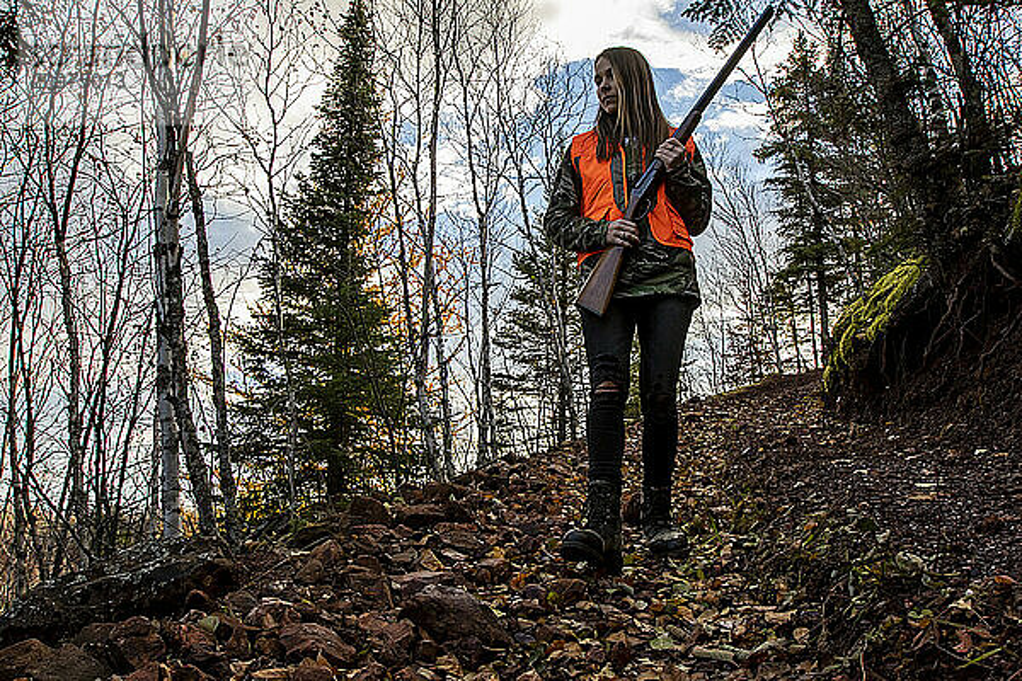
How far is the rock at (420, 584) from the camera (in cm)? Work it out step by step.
Edge pixels: (391, 590), (459, 578)
Real size ≈ 29.3 cm
Size in the image = √((459 − 391)² + (590 − 578)²) = 69 px
Focal length ≈ 660 px
Distance = focal length × real size / size in the image = 660 × 29.3 / 69 = 280.3 cm
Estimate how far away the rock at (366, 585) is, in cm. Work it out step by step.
Edge pixels: (345, 573), (392, 597)
Real size ≈ 22.2 cm
Size in the image = √((392 − 345)² + (597 − 573)²) = 53 px
Distance = focal length × real size / size in the image = 660 × 22.2 / 53 = 276.5 cm
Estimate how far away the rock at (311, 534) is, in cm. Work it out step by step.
Edge pixels: (290, 543), (332, 525)
Real size ≈ 25.1 cm
Size in the image = √((332 − 290)² + (543 − 525)²) = 46 px
Distance = focal length × real size / size in the image = 660 × 25.1 / 46 = 360.1 cm
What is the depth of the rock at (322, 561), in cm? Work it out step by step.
Edge pixels: (338, 541), (303, 583)
Real size ≈ 24.4 cm
Size in the image = √((338 − 303)² + (583 − 541)²) = 55 px
Distance = focal length × real size / size in the image = 660 × 24.4 / 55 = 292.8 cm
